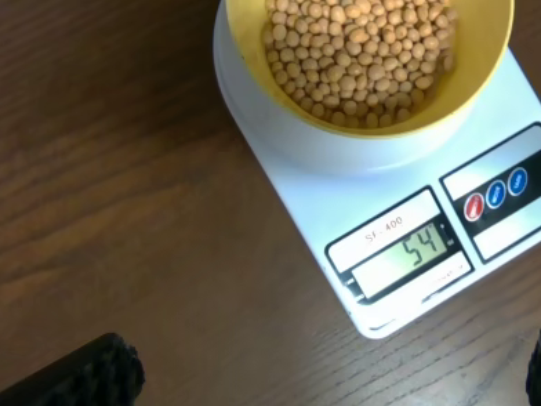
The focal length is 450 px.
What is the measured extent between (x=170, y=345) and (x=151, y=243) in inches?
2.32

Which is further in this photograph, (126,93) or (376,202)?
(126,93)

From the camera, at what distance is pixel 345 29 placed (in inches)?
8.33

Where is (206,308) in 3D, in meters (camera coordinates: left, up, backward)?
(0.035, -0.060, -0.264)

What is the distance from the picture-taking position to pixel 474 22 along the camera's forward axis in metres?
0.195

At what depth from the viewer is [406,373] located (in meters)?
0.253

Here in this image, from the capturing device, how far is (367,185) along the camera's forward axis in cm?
23.5

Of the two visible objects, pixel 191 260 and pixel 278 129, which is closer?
pixel 278 129

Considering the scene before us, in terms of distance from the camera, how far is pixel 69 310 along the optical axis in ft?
0.888

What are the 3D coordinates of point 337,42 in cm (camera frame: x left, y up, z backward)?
(-3.2, 7.7, -21.2)

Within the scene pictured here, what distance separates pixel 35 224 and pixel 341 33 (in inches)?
7.86

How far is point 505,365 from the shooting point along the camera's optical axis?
0.248m

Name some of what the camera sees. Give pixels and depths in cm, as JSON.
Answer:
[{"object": "pale yellow bowl", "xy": [367, 49], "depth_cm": 20.9}, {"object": "white scale", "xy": [498, 133], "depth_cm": 23.1}]

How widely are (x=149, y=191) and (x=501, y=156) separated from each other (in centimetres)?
20.0

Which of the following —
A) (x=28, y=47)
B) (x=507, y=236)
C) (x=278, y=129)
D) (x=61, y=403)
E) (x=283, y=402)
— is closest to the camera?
(x=61, y=403)

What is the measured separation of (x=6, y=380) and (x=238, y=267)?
142 mm

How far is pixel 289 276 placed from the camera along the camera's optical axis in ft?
0.856

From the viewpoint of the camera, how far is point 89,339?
0.884 feet
